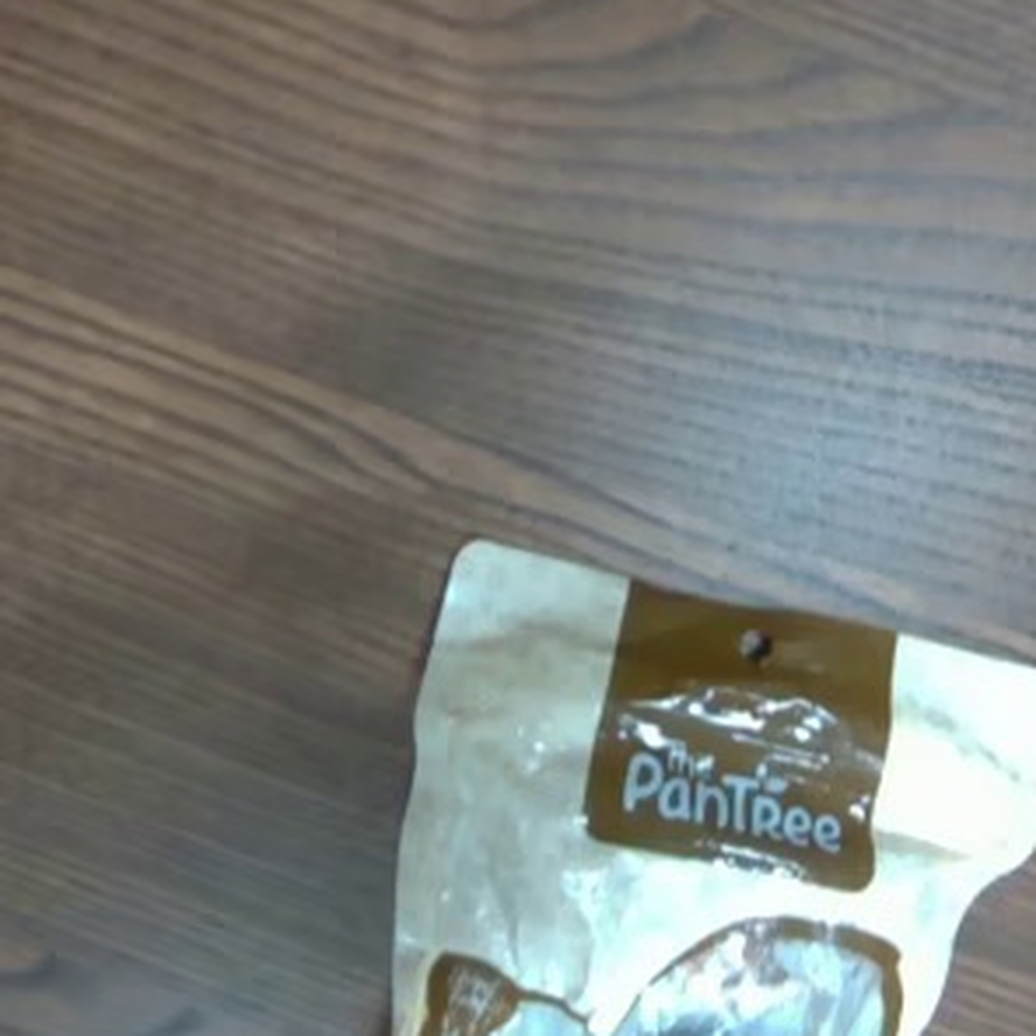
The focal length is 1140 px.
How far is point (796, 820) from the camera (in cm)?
26.7
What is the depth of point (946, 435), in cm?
28.8
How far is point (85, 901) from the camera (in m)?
0.291
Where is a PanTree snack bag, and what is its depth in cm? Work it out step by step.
Pixel: (726, 782)
Endpoints: (403, 849), (954, 931)
Size in the image = √((954 - 403)² + (931 - 849)²) = 557 px
True size ≈ 13.7 cm
Depth = focal length × true size / size in the image = 1140 × 13.7 / 557 = 28.0 cm
